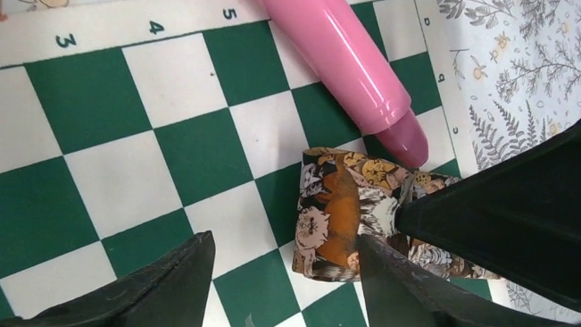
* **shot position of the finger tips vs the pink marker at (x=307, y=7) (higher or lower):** Lower
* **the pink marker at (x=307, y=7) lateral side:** Right
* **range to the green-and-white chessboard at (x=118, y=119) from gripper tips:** 87 millimetres
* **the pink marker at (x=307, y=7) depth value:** 173 millimetres
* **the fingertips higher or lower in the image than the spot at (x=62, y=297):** Higher
